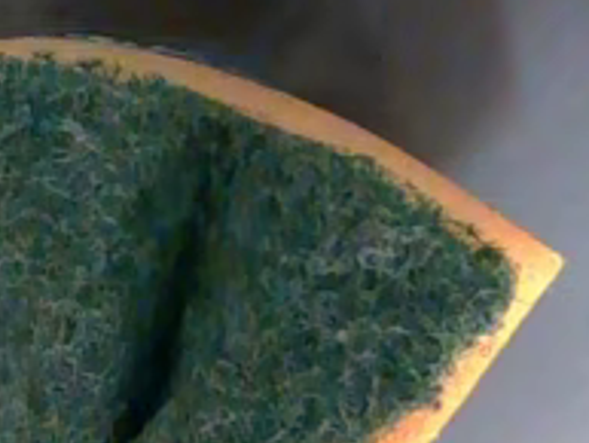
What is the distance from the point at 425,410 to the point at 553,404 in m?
0.04

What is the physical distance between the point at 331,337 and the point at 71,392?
0.02m

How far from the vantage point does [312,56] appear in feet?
0.36

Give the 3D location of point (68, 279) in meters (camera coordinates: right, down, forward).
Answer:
(-0.020, 0.005, 0.087)

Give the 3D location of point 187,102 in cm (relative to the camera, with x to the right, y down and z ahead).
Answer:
(-1.0, -1.0, 8.8)

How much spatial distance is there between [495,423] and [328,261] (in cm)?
4.8

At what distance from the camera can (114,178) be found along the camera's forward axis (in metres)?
0.09

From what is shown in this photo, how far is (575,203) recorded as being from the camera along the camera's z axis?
4.66 inches

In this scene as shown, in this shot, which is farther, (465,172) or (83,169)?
(465,172)

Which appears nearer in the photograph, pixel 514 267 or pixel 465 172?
pixel 514 267

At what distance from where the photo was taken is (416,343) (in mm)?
91

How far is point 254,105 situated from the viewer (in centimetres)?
9.2

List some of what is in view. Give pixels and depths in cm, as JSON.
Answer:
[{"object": "sponge", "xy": [178, 325], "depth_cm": 9.1}]

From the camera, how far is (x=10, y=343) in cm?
8.8

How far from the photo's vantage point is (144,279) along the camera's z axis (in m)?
0.09

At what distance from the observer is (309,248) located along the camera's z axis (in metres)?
0.09
